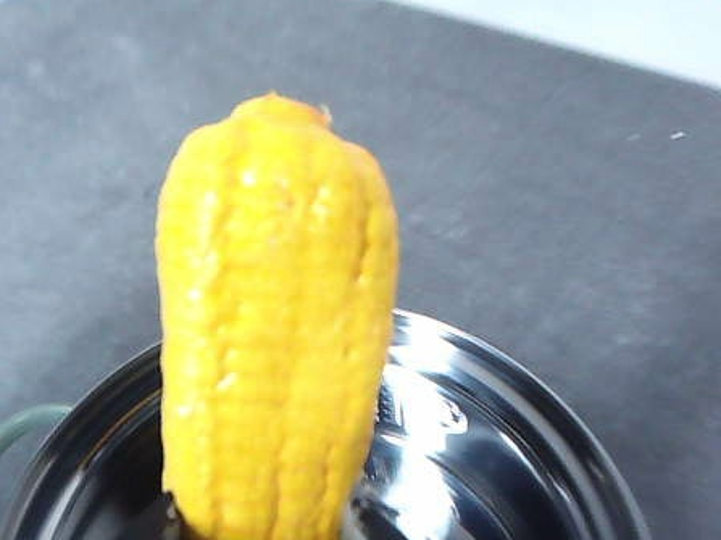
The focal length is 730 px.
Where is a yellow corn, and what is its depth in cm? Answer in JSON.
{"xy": [276, 228], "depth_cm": 10.4}
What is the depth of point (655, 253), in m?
0.442
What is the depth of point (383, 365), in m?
0.117
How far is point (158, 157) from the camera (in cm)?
57.0
